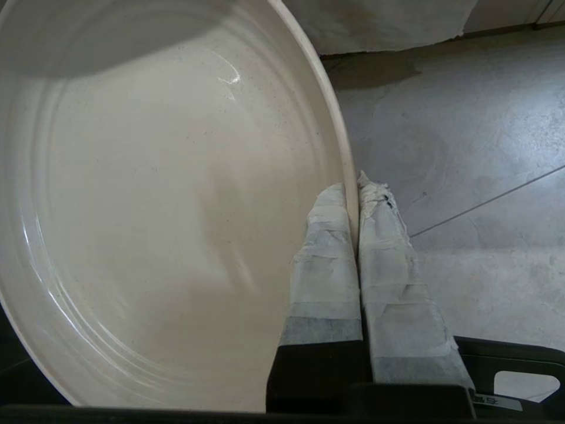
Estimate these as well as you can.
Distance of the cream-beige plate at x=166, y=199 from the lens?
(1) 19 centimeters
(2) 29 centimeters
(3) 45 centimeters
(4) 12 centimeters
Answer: 1
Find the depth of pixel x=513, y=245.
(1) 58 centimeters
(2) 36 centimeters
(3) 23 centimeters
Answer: 1
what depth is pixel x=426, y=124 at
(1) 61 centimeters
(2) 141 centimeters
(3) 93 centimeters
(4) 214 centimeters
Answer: 1
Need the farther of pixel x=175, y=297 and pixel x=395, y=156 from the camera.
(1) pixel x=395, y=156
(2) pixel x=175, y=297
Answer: 1
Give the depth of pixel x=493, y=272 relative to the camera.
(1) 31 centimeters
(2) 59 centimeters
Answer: 2
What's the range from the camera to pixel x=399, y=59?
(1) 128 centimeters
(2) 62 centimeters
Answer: 2
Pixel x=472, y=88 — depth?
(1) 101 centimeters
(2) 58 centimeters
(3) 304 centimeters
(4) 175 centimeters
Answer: 2
